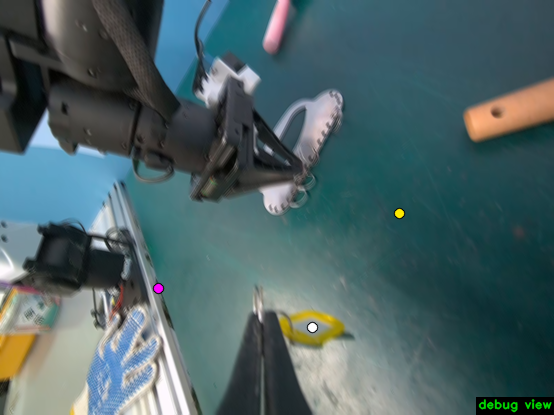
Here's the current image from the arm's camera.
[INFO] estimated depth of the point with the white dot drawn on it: 0.21 meters.
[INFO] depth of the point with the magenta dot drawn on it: 0.36 meters.
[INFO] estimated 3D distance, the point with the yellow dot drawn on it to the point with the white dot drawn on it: 0.11 meters.
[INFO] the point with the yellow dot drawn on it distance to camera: 0.20 meters.
